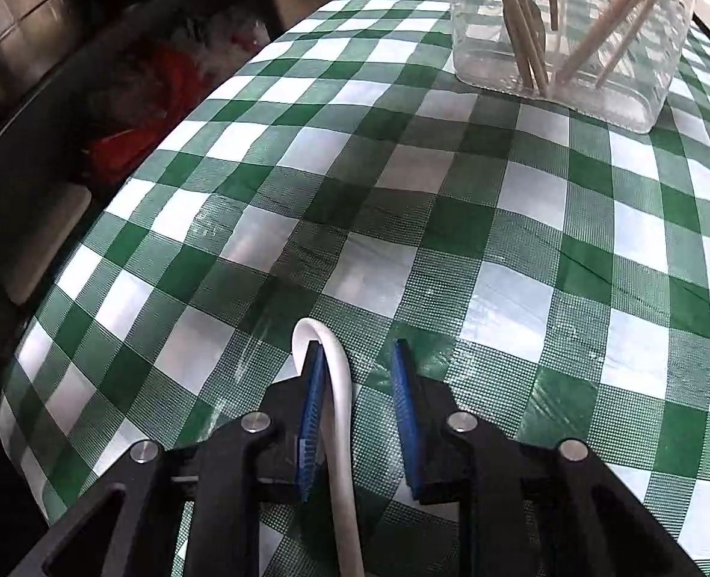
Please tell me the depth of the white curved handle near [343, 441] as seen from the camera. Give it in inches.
Somewhere near 4.5 in.
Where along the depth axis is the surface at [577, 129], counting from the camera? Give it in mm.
Roughly 169 mm from the viewpoint.
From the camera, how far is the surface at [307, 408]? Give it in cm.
Roughly 8.7 cm from the viewpoint.
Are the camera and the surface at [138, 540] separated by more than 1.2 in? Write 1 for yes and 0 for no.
1
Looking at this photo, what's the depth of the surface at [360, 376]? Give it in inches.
Roughly 5.1 in.
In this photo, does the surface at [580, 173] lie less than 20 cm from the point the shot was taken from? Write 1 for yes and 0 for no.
1
